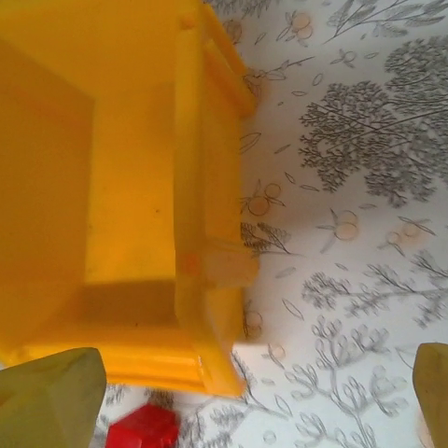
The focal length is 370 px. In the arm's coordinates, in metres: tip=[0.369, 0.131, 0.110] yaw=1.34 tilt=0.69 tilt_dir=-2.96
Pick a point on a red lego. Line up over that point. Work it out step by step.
Red lego: at (151, 427)
Where the gripper would land: (315, 328)
Error right in the picture: about -0.081 m
Error up in the picture: about -0.049 m
Picture right, in the arm's axes = (cos(yaw), sin(yaw)) = (cos(1.34), sin(1.34)) = (0.229, 0.973)
Picture up, in the arm's axes = (-sin(yaw), cos(yaw)) = (-0.973, 0.229)
Move = error right * picture right + error up * picture up = -0.081 * (0.229, 0.973) + (-0.049) * (-0.973, 0.229) = (0.029, -0.090) m
New position = tip + move = (0.369, 0.131) + (0.029, -0.090) = (0.398, 0.041) m
Distance to move = sqrt(0.029^2 + (-0.090)^2) = 0.095 m
Already lined up (within 0.02 m)? 0.095 >= 0.02, so no
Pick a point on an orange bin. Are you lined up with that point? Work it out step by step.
Orange bin: at (99, 111)
Where the gripper would land: (315, 328)
Error right in the picture: about -0.128 m
Error up in the picture: about 0.131 m
Picture right, in the arm's axes = (cos(yaw), sin(yaw)) = (cos(1.34), sin(1.34)) = (0.229, 0.973)
Picture up, in the arm's axes = (-sin(yaw), cos(yaw)) = (-0.973, 0.229)
Move = error right * picture right + error up * picture up = -0.128 * (0.229, 0.973) + 0.131 * (-0.973, 0.229) = (-0.157, -0.095) m
New position = tip + move = (0.369, 0.131) + (-0.157, -0.095) = (0.212, 0.036) m
Distance to move = sqrt((-0.157)^2 + (-0.095)^2) = 0.184 m
Lined up (within 0.02 m)? 0.184 >= 0.02, so no
